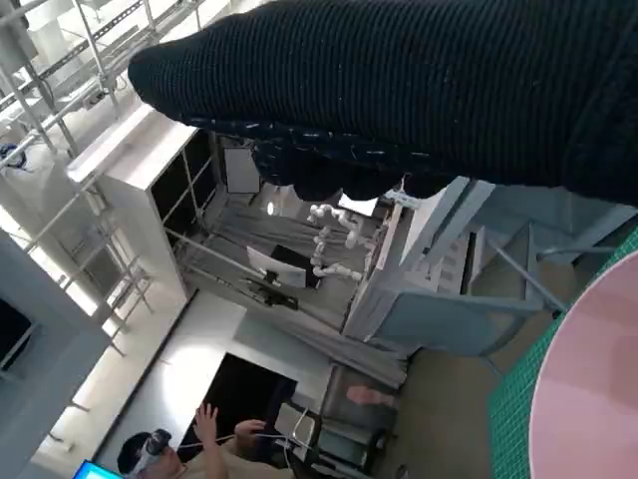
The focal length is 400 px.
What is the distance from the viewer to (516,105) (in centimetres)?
6.7

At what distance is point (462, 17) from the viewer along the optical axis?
0.069m

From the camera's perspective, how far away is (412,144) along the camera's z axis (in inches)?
3.02

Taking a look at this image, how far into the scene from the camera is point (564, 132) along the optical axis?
0.066 metres

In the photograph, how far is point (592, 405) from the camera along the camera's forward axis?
196 millimetres

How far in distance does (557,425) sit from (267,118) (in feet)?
0.668

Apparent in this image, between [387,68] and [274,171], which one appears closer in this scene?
[387,68]

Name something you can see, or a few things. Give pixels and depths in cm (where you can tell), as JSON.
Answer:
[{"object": "glove", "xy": [420, 89], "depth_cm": 7.2}, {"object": "person", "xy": [165, 455]}]

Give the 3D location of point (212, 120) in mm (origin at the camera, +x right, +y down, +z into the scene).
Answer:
(-23, -26, 89)

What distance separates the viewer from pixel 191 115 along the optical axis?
0.090 metres

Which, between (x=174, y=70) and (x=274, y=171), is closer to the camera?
(x=174, y=70)

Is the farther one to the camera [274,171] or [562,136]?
[274,171]

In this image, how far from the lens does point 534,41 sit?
0.210ft

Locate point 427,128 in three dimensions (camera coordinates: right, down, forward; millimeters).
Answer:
(20, -20, 74)

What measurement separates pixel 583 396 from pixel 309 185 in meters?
0.178

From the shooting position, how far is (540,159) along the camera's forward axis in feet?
0.230
